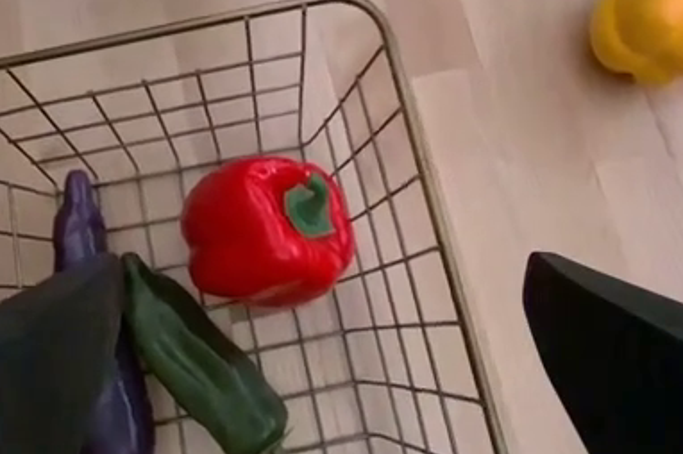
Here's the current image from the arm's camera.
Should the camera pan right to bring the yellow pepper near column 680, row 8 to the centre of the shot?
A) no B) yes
B) yes
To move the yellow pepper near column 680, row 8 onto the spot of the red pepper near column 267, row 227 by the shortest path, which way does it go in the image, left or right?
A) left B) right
A) left
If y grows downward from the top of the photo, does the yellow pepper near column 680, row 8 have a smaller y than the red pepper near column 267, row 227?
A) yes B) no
A) yes
